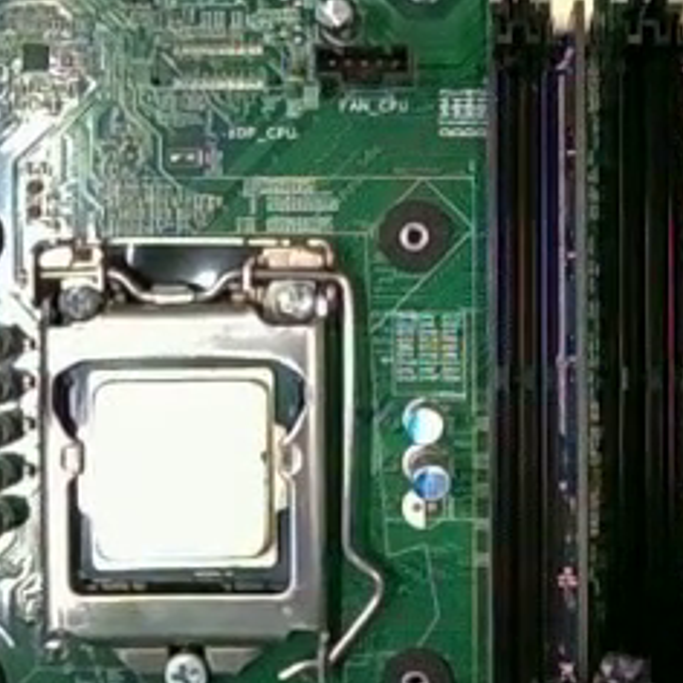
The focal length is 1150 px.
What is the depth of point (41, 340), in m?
0.186
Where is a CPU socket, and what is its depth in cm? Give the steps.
Position in the image: (201, 426)
Opposite edges: (195, 241), (195, 646)
Apparent span = 646 - 241 = 405 px
Real span ≈ 6.7 cm
Depth = focal length * real span / apparent span = 1150 * 6.7 / 405 = 19.0 cm
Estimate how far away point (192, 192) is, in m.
0.193
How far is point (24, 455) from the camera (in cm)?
19.1
